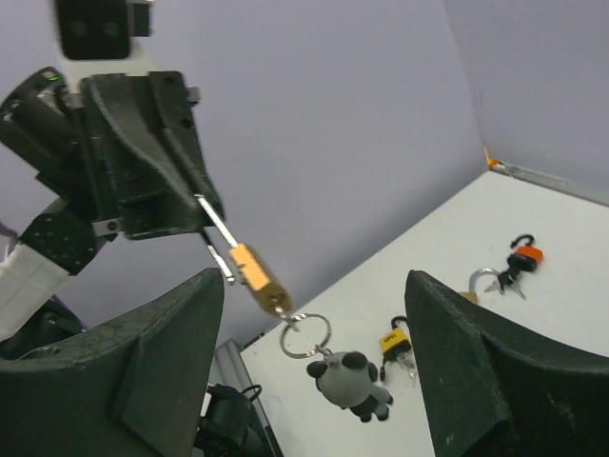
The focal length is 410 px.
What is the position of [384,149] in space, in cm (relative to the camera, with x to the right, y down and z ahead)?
(17.4, -17.1, 88.5)

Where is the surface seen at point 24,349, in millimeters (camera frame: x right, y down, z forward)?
(-321, 139, 482)

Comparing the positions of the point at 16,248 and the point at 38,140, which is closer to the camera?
the point at 38,140

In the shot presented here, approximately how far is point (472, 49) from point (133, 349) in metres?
0.930

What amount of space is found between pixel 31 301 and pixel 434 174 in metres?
0.815

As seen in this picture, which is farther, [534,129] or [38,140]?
[534,129]

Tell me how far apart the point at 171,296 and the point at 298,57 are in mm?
711

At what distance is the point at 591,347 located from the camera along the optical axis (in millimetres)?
544

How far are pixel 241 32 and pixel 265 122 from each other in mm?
154

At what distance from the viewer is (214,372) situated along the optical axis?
2.787 feet

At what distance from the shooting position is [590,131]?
70.6cm

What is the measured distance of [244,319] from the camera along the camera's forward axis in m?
0.898

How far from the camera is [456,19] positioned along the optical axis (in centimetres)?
82.0

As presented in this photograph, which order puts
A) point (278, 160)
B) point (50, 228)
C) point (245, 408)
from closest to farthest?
point (50, 228) < point (245, 408) < point (278, 160)

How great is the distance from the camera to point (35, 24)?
583 millimetres

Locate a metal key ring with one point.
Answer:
[307,335]

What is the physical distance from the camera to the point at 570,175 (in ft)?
2.651

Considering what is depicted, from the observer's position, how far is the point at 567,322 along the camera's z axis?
1.925ft

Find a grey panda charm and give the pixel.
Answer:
(352, 373)
